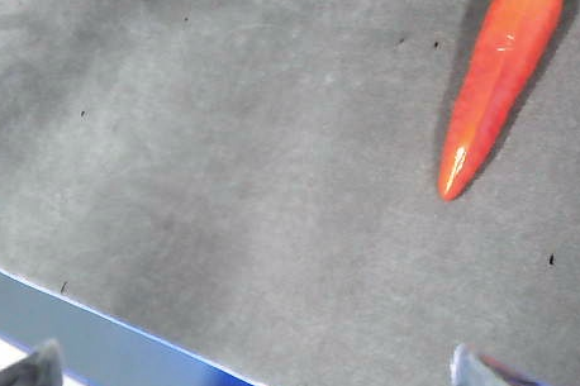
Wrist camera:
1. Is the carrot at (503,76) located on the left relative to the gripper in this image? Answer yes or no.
No
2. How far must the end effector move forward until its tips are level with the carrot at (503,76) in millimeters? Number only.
229
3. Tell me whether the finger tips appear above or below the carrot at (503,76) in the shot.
Below
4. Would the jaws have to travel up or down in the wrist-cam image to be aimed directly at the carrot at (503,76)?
up
